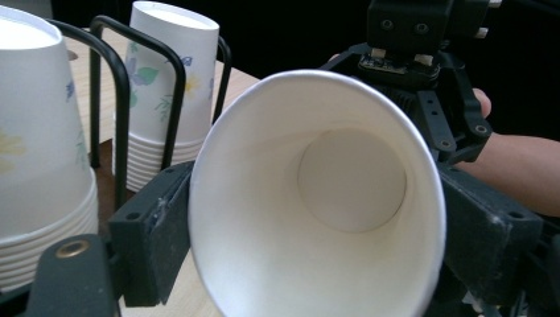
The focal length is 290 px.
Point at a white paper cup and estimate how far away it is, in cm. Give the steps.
Pixel: (48, 180)
Edge pixels: (47, 23), (47, 225)
Apparent size = 225 - 23 = 202 px
True size: about 8.8 cm
Distance = focal length * true size / apparent size = 290 * 8.8 / 202 = 12.6 cm
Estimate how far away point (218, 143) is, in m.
0.087
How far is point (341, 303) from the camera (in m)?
0.093
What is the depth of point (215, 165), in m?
0.087
